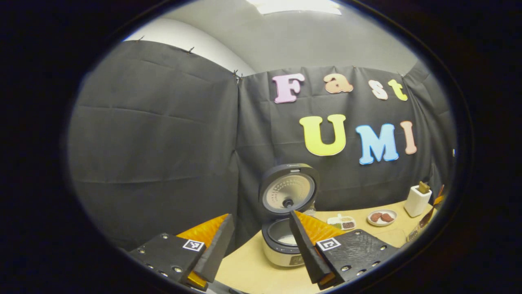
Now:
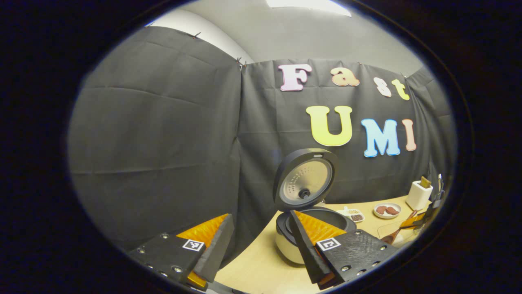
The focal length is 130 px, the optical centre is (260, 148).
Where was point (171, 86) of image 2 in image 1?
[171, 106]
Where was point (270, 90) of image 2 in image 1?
[265, 103]
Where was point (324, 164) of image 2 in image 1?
[305, 177]
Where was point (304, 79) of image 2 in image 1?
[297, 89]
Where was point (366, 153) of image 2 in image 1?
[361, 161]
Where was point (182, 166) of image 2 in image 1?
[184, 178]
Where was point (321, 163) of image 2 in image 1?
[301, 177]
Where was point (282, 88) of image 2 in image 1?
[276, 100]
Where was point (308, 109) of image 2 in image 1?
[301, 120]
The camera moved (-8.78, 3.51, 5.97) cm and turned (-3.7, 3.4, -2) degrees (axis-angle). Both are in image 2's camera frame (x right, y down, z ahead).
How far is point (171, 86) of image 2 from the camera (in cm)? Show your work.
Match in image 1: (171, 106)
Lens distortion: too large to triangulate
Estimated depth: about 51.9 cm
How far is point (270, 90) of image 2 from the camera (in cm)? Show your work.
Match in image 1: (265, 103)
Lens distortion: too large to triangulate
Estimated depth: about 101.7 cm
